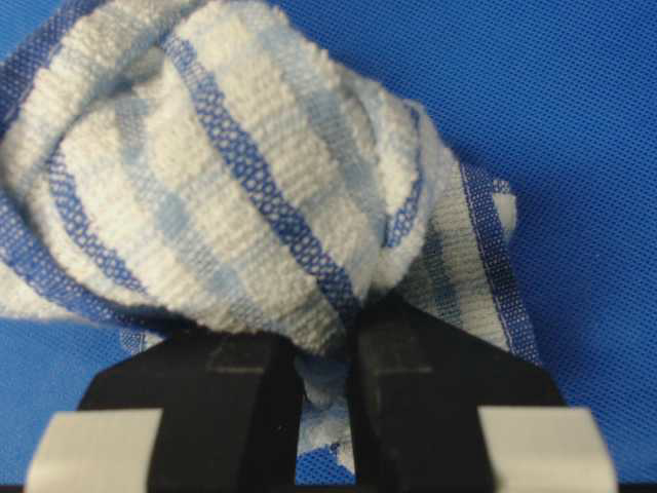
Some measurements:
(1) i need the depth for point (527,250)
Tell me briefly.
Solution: Looking through the camera, point (527,250) is about 16.0 cm away.
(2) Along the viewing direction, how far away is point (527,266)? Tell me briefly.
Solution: The z-distance from the camera to point (527,266) is 16.0 cm.
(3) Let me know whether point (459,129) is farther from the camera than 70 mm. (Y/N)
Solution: Y
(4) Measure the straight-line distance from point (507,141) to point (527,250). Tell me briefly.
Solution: Point (507,141) and point (527,250) sit about 2.7 cm from each other.
